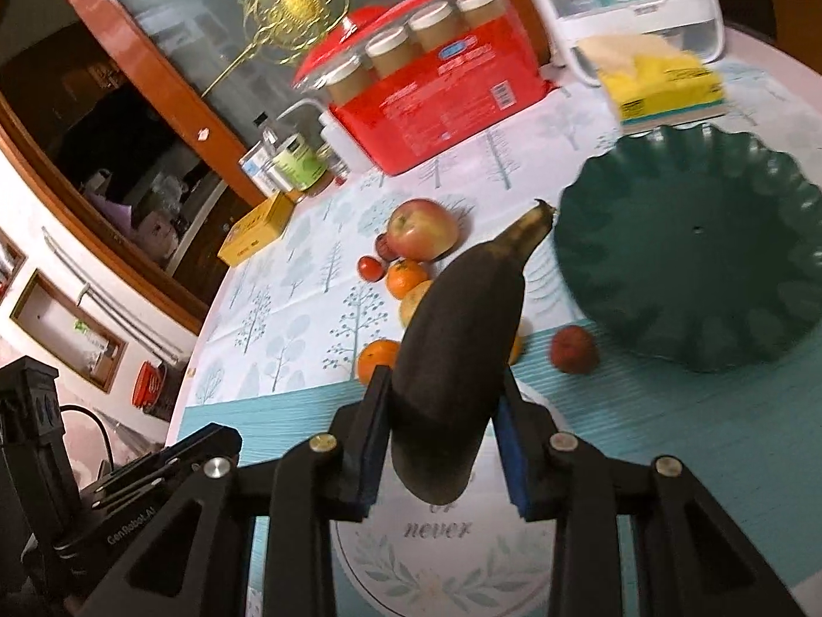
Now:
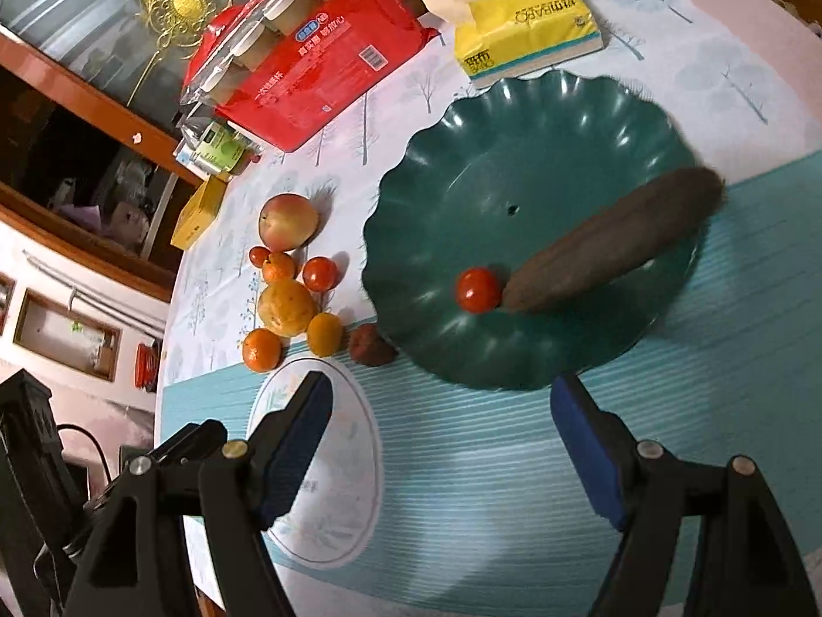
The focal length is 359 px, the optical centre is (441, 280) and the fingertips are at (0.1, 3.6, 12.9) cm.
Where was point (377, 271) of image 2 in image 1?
[574, 275]
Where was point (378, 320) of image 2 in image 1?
[590, 323]
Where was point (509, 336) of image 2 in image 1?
[711, 338]
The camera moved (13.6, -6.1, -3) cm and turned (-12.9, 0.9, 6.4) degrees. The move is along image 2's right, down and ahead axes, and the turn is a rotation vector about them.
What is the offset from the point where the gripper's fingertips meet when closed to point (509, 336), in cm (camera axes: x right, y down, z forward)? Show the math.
In image 1: (711, 338)
Lens distortion: too large to triangulate
Depth by eye: about 20.6 cm
Right of the camera = (x - centre x) * depth / focal length = (509 - 441) * 20.6 / 359 = 3.9 cm
Down from the camera = (y - centre y) * depth / focal length = (336 - 280) * 20.6 / 359 = 3.2 cm
From the fingertips = (right, down, depth) - fingertips = (3.9, 3.2, 20.6) - (0.1, 3.6, 12.9) = (3.8, -0.4, 7.7) cm
If I closed now, would that point be between the fingertips? no
